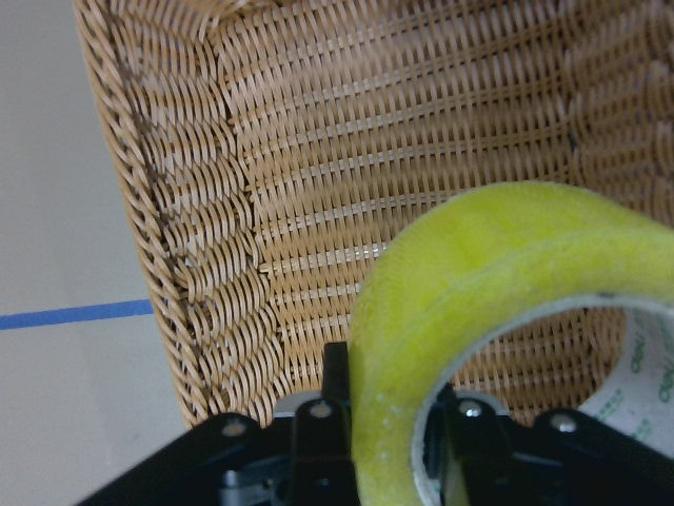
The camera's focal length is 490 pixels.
In the depth comparison of the spot at (630, 487) and the spot at (463, 331), the closer one is the spot at (630, 487).
In the depth comparison of the spot at (464, 277) and the spot at (291, 139), the closer one is the spot at (464, 277).
In the depth comparison of the spot at (547, 31) and the spot at (258, 393), the closer one is the spot at (547, 31).
The camera depth at the spot at (548, 175) is 25.1 centimetres.
As the crow flies, the spot at (291, 139) to the spot at (463, 331) is 18.4 centimetres.
Measured point to point, the spot at (464, 277) and the spot at (630, 487) are 4.8 centimetres apart.
